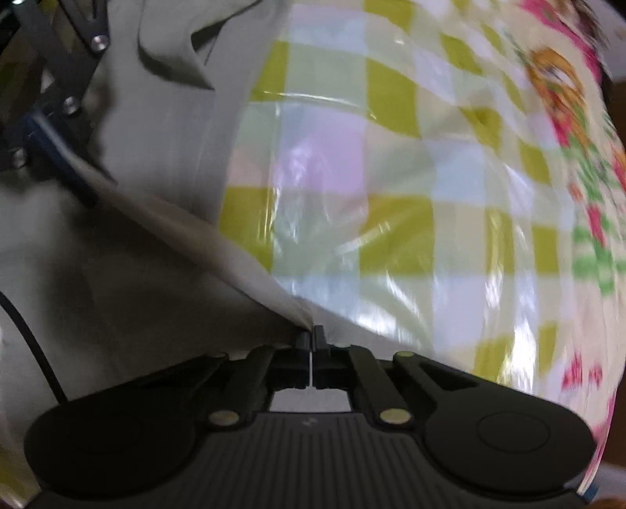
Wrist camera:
Guess how far point (374,261) is from the lens.
=> 172 mm.
Depth of point (420,90) minus depth of point (267,53)?
=> 49 mm.
Determine the distance from point (267,53) to point (281,235).
=> 116 mm.
which is deeper point (150,320) or point (364,327)
=> Point (364,327).
Point (391,315) is how far from the camera?
=> 175 mm.
Need depth of point (281,235) from the camera.
=> 156 mm.
Calculate the distance from point (374,261) to point (150,320).
=> 129 mm.
What is the Euclidean distance between point (391,315) and point (420,90)?
=> 177 mm.
